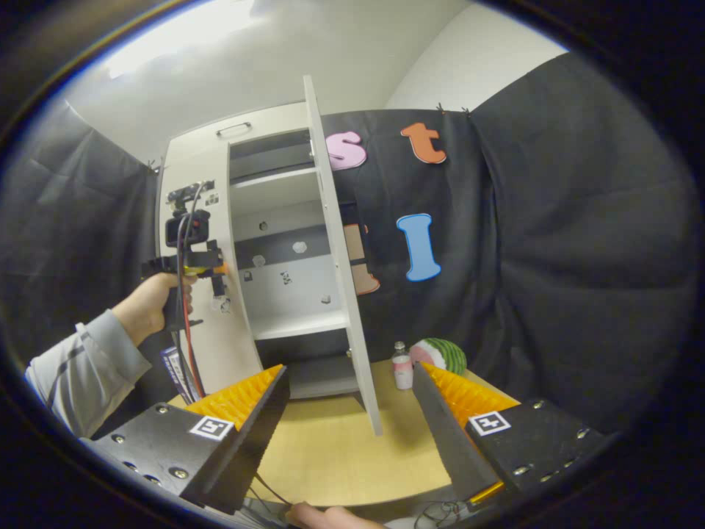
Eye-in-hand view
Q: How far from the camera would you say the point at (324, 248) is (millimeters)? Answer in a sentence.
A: Relative to the camera, the point at (324, 248) sits at a depth of 831 mm.
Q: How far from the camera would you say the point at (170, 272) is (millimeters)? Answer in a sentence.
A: Relative to the camera, the point at (170, 272) sits at a depth of 300 mm.
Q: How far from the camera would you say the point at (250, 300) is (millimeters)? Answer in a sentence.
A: Relative to the camera, the point at (250, 300) sits at a depth of 817 mm.
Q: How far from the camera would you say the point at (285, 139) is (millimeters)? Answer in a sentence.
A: Relative to the camera, the point at (285, 139) sits at a depth of 599 mm.
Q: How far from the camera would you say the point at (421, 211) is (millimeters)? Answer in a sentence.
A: Relative to the camera, the point at (421, 211) sits at a depth of 942 mm.
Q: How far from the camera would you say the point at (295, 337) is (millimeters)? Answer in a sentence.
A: Relative to the camera, the point at (295, 337) sits at a depth of 856 mm.
